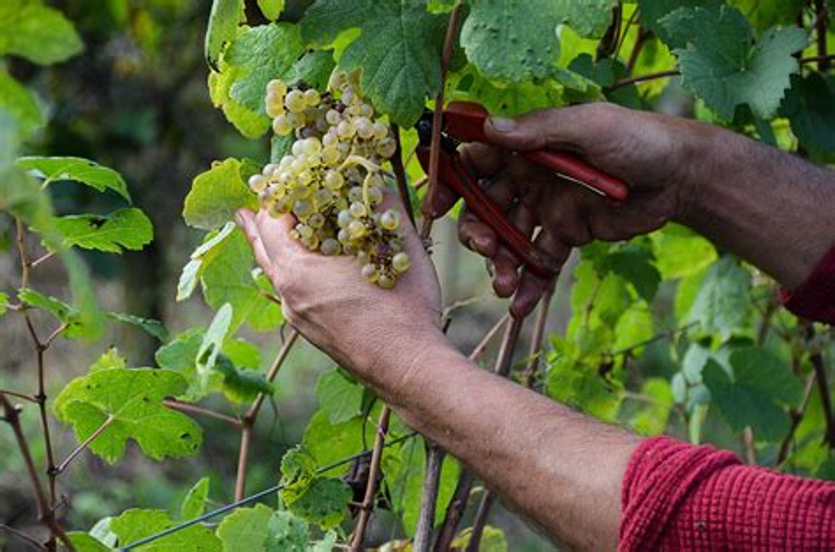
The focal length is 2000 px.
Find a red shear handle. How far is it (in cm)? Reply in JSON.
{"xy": [550, 159], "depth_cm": 136.3}
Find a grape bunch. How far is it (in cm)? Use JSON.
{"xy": [333, 175], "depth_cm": 122.5}
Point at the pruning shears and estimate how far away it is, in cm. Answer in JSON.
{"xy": [478, 200], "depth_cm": 139.5}
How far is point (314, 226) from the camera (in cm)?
127.3
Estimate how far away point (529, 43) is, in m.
1.218
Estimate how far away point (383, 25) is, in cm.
125.0
